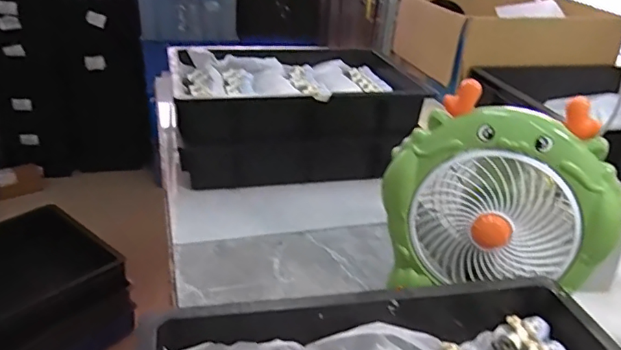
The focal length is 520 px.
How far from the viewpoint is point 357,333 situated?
52.5cm

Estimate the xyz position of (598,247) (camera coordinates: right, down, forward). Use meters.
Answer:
(0.307, 0.077, 0.554)

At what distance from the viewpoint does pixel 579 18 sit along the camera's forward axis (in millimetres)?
1288

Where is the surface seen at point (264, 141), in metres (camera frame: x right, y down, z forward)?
(-0.080, -0.058, 0.908)

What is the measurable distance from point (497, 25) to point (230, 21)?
1.62 meters

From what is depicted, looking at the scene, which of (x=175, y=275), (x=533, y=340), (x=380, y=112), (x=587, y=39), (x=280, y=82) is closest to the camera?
(x=533, y=340)

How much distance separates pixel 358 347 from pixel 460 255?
16.6 centimetres

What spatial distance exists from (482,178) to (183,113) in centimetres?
50.4

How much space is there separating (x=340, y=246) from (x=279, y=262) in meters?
0.10

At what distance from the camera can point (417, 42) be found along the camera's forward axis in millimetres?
1525

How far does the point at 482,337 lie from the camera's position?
574mm

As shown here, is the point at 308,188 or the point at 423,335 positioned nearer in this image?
the point at 423,335

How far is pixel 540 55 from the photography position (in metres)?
1.30

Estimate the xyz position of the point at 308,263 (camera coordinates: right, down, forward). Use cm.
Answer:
(-0.3, 12.6, 74.7)

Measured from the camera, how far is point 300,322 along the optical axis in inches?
20.10

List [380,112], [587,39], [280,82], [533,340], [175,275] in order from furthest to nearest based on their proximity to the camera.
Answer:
[587,39] > [280,82] > [380,112] > [175,275] > [533,340]

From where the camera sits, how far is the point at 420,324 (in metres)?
0.56

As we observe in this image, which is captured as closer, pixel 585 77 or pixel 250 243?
pixel 250 243

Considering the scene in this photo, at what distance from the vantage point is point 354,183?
95.1cm

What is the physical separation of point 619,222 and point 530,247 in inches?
3.58

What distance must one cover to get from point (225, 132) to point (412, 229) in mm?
419

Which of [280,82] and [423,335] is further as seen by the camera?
[280,82]

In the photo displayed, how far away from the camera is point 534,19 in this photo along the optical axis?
49.26 inches
